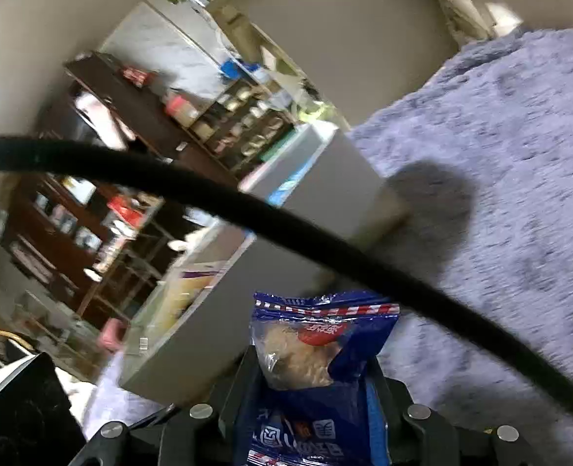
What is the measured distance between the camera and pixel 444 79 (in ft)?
0.996

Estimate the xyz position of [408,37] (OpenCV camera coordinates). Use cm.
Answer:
(22.2, -39.2, 47.1)

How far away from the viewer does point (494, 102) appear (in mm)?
216

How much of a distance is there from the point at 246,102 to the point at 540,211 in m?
2.394

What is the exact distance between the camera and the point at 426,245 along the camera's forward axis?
0.180 m

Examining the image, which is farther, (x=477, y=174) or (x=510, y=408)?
(x=477, y=174)

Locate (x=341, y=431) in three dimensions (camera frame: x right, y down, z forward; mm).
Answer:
(18, 67, 86)

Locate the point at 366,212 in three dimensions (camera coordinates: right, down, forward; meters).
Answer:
(0.058, -0.016, 0.216)

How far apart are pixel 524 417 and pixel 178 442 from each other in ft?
0.397

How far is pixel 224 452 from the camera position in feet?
0.194

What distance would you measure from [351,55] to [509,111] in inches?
15.12

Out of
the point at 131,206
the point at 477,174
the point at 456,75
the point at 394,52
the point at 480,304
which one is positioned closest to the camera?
the point at 480,304

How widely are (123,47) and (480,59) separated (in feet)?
9.897

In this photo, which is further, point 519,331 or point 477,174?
point 477,174

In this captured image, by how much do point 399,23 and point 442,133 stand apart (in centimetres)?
38.9

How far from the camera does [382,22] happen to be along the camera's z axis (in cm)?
46.1

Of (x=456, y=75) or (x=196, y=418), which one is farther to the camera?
(x=456, y=75)

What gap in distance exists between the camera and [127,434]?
0.060 metres

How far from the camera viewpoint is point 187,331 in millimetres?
205

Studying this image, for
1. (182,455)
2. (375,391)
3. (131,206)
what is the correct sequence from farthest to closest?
(131,206) > (375,391) > (182,455)

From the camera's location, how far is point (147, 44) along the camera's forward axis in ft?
7.136

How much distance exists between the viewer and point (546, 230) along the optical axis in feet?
0.378

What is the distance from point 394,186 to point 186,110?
97.07 inches
